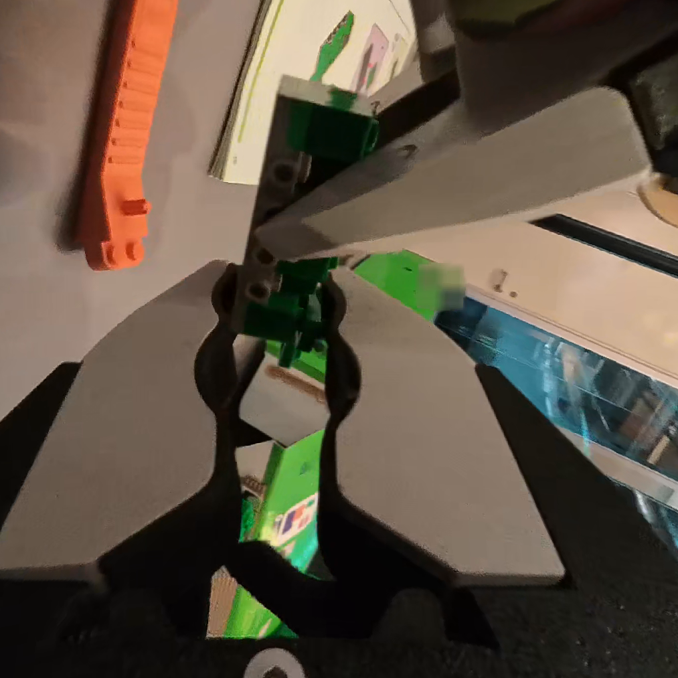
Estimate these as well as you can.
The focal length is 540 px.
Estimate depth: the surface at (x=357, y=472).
The surface at (x=357, y=472) sits about 7.6 centimetres away.
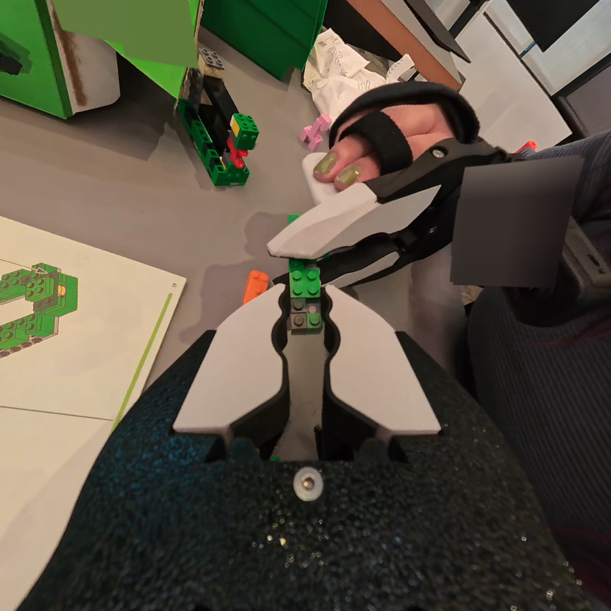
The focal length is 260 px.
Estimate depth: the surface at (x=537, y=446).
The surface at (x=537, y=446) sits about 19.9 centimetres away.
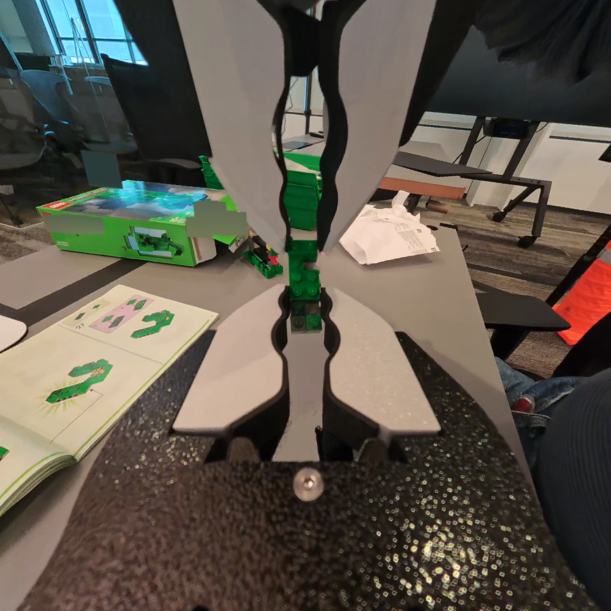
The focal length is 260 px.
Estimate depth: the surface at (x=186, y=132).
The surface at (x=186, y=132) sits about 122.4 centimetres away.
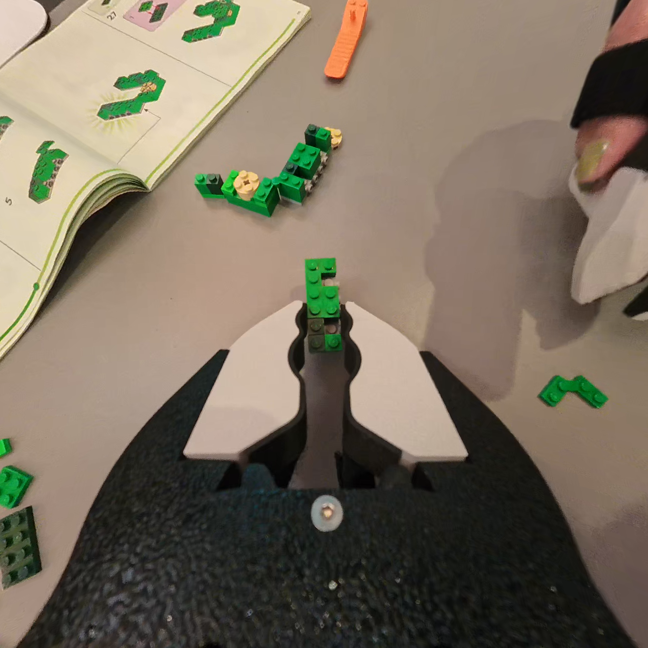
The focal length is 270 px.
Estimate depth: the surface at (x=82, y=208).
The surface at (x=82, y=208) sits about 16.3 centimetres away.
